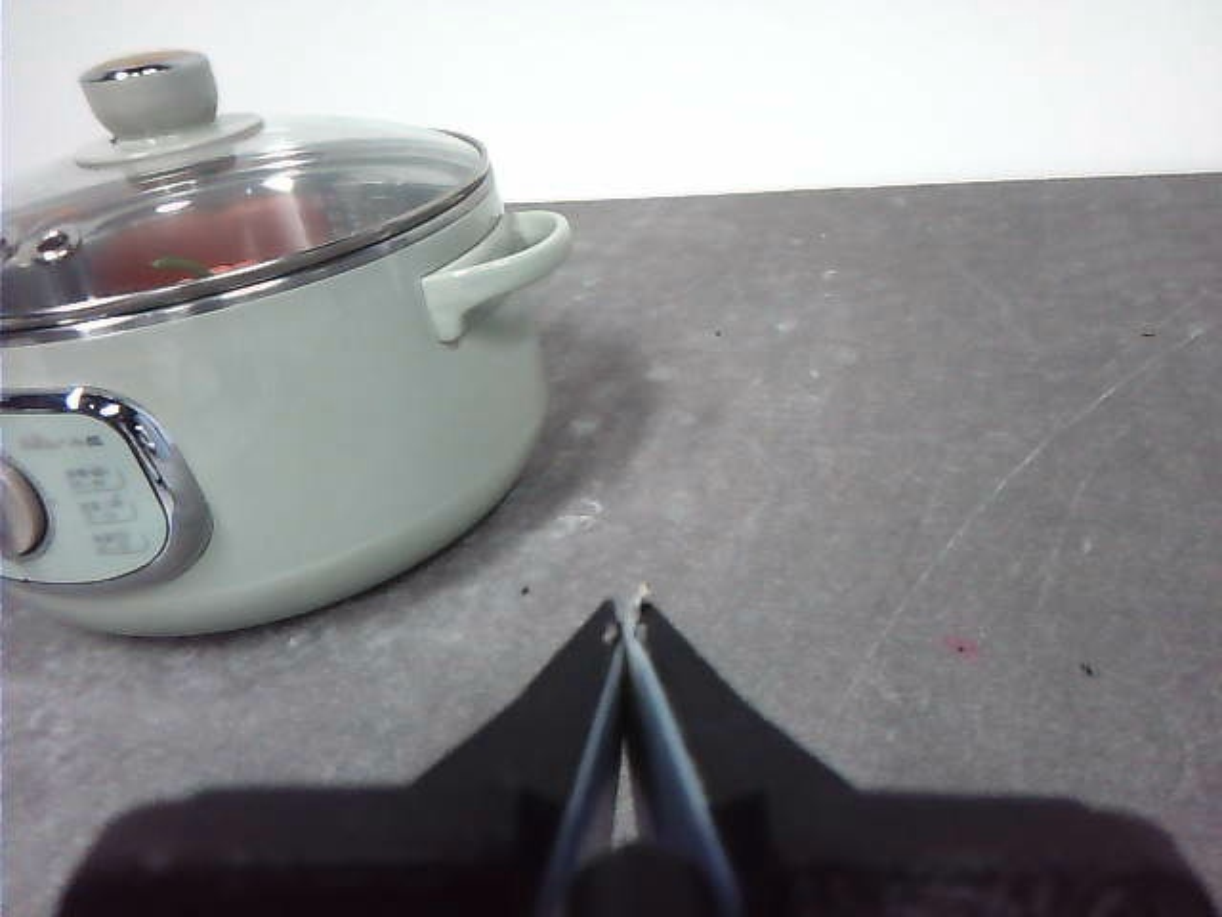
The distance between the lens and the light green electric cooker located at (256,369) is 0.268 m.
